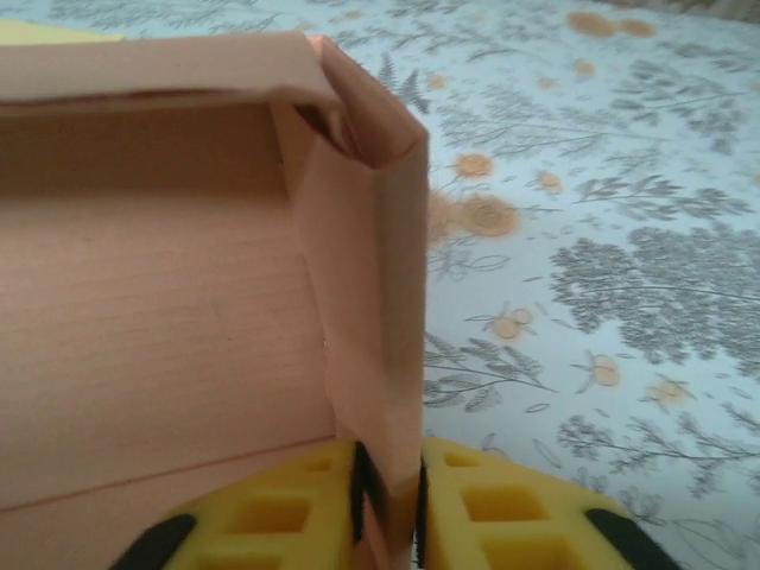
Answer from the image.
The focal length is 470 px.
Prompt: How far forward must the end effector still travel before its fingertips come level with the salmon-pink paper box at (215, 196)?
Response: 3.9 centimetres

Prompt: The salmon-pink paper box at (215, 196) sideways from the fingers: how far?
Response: Left 4.1 centimetres

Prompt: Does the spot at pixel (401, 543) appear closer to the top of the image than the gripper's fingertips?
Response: No

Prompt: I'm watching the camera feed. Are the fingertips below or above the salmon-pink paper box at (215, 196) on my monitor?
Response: Below

